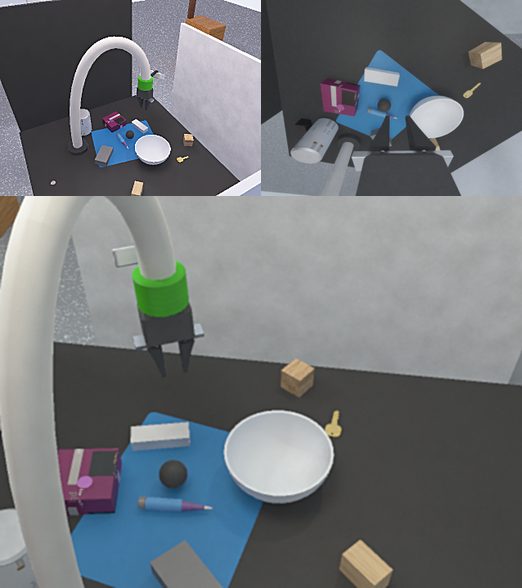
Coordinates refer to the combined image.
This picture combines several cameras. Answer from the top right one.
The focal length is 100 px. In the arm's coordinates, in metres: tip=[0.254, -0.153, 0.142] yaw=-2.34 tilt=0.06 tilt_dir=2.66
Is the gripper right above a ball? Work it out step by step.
Ball: pixel (384, 105)
Going straight down, the gripper lands at: (393, 83)
Offset right in the picture ≈ -0.026 m
Offset up in the picture ≈ -0.055 m
Picture right, in the arm's axes = (cos(yaw), sin(yaw)) = (cos(-2.34), sin(-2.34)) = (-0.696, -0.718)
Picture up, in the arm's axes = (-sin(yaw), cos(yaw)) = (0.718, -0.696)
Move = offset right × picture right + offset up × picture up = -0.026 × (-0.696, -0.718) + (-0.055) × (0.718, -0.696) = (-0.021, 0.057) m
Target = tip + move = (0.254, -0.153) + (-0.021, 0.057) = (0.233, -0.096) m
Length of the move = √((-0.021)² + 0.057²) = 0.061 m
Lined up (within 0.02 m)? 0.061 ≥ 0.02, so no
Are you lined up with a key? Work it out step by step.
Key: pixel (469, 92)
Going straight down, the gripper lands at: (393, 83)
Offset right in the picture ≈ 0.225 m
Offset up in the picture ≈ -0.034 m
Picture right, in the arm's axes = (cos(yaw), sin(yaw)) = (cos(-2.34), sin(-2.34)) = (-0.696, -0.718)
Picture up, in the arm's axes = (-sin(yaw), cos(yaw)) = (0.718, -0.696)
Move = offset right × picture right + offset up × picture up = 0.225 × (-0.696, -0.718) + (-0.034) × (0.718, -0.696) = (-0.181, -0.138) m
Target = tip + move = (0.254, -0.153) + (-0.181, -0.138) = (0.073, -0.291) m
Length of the move = √((-0.181)² + (-0.138)²) = 0.228 m
Lined up (within 0.02 m)? 0.228 ≥ 0.02, so no
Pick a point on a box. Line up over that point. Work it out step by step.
Box: pixel (339, 96)
Going straight down, the gripper lands at: (393, 83)
Offset right in the picture ≈ -0.136 m
Offset up in the picture ≈ -0.026 m
Picture right, in the arm's axes = (cos(yaw), sin(yaw)) = (cos(-2.34), sin(-2.34)) = (-0.696, -0.718)
Picture up, in the arm's axes = (-sin(yaw), cos(yaw)) = (0.718, -0.696)
Move = offset right × picture right + offset up × picture up = -0.136 × (-0.696, -0.718) + (-0.026) × (0.718, -0.696) = (0.076, 0.116) m
Target = tip + move = (0.254, -0.153) + (0.076, 0.116) = (0.330, -0.037) m
Length of the move = √(0.076² + 0.116²) = 0.139 m
Lined up before moving (within 0.02 m)? 0.139 ≥ 0.02, so no
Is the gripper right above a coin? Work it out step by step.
Coin: pixel (340, 107)
Going straight down, the gripper lands at: (393, 83)
Offset right in the picture ≈ -0.142 m
Offset up in the picture ≈ -0.059 m
Picture right, in the arm's axes = (cos(yaw), sin(yaw)) = (cos(-2.34), sin(-2.34)) = (-0.696, -0.718)
Picture up, in the arm's axes = (-sin(yaw), cos(yaw)) = (0.718, -0.696)
Move = offset right × picture right + offset up × picture up = -0.142 × (-0.696, -0.718) + (-0.059) × (0.718, -0.696) = (0.056, 0.143) m
Target = tip + move = (0.254, -0.153) + (0.056, 0.143) = (0.310, -0.010) m
Length of the move = √(0.056² + 0.143²) = 0.154 m
Lined up (within 0.02 m)? 0.154 ≥ 0.02, so no
